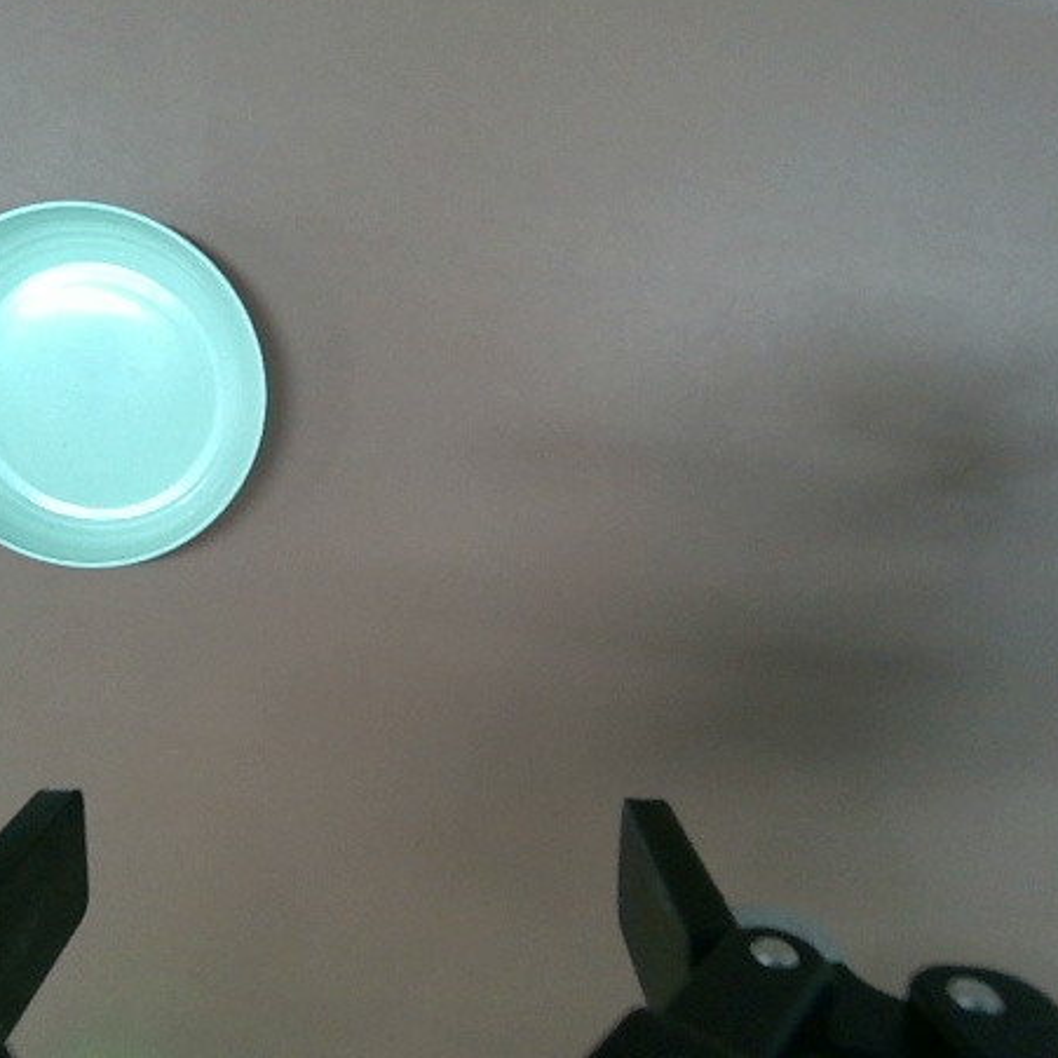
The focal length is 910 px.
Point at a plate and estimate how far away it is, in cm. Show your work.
Location: (83, 388)
Endpoints: (82, 202), (82, 566)
Apparent size = 566 - 202 = 364 px
Actual size: about 19.9 cm
Distance from the camera = focal length * actual size / apparent size = 910 * 19.9 / 364 = 49.8 cm
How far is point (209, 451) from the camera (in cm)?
51.9
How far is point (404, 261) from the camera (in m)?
0.515
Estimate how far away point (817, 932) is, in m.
0.623
